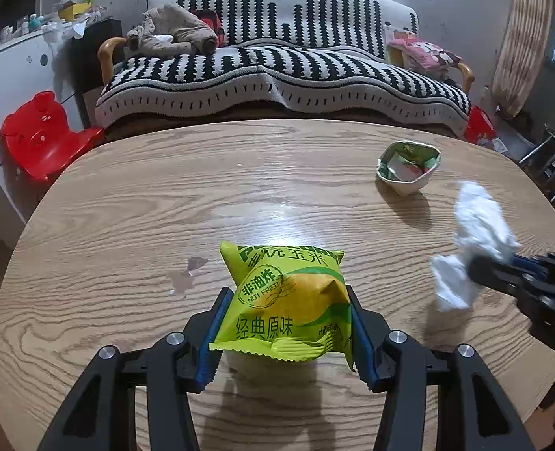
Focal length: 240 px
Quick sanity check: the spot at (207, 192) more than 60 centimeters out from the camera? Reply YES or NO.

NO.

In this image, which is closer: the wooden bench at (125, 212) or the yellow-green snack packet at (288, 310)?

Going with the yellow-green snack packet.

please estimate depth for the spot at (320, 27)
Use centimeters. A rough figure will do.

The camera is 95 centimeters from the spot at (320, 27).

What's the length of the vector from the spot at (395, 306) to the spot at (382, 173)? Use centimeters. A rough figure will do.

Close to 18 centimeters.

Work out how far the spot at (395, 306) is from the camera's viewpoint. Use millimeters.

Maybe 182 millimeters.

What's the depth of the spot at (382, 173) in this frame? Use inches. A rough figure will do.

About 11 inches.

